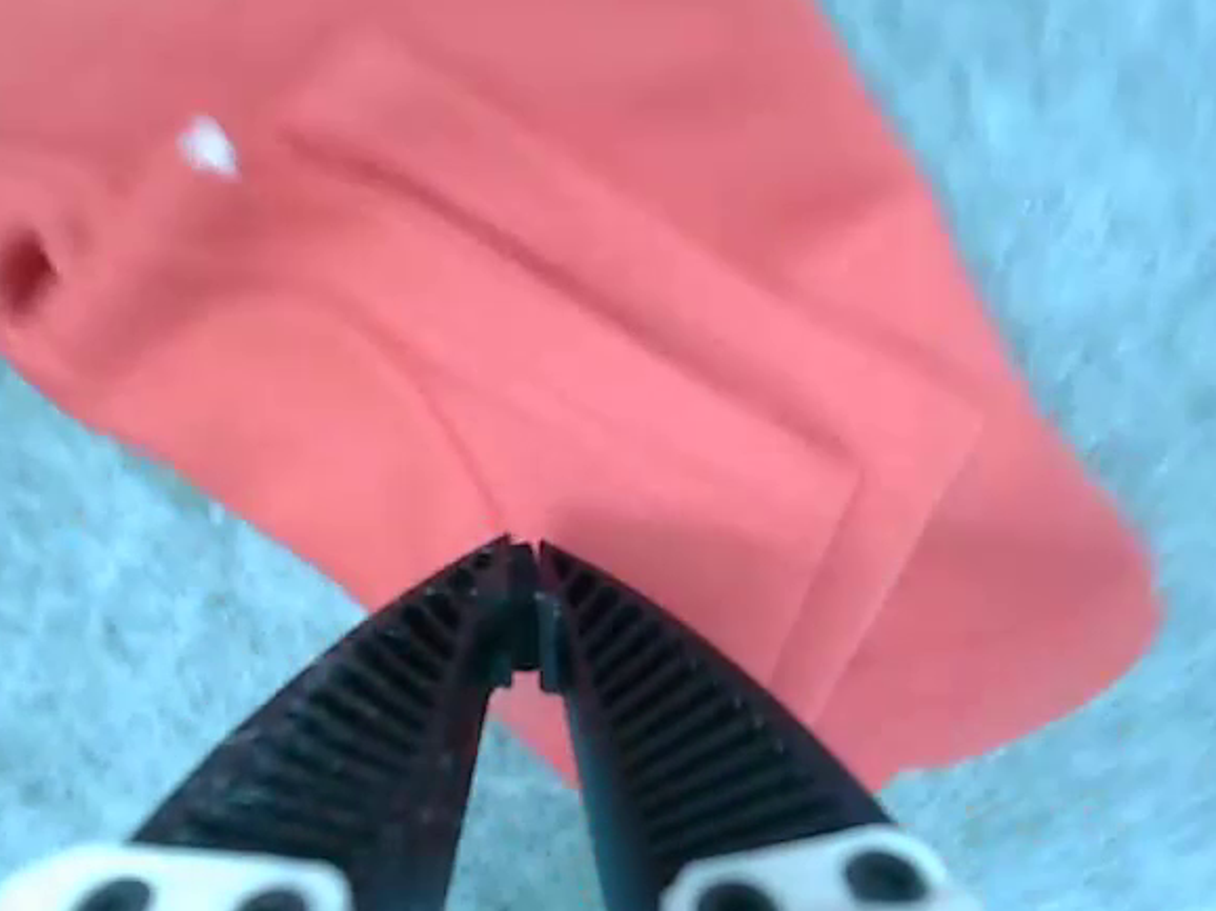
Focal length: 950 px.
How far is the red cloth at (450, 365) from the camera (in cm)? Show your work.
Physical size ~ 16.4 cm
Edges: (17, 365), (1006, 365)
Size in the image = 1006 - 17 = 989 px
Depth = focal length * physical size / size in the image = 950 * 16.4 / 989 = 15.8 cm
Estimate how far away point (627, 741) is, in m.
0.096
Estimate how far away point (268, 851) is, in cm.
7.9
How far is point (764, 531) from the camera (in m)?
0.170
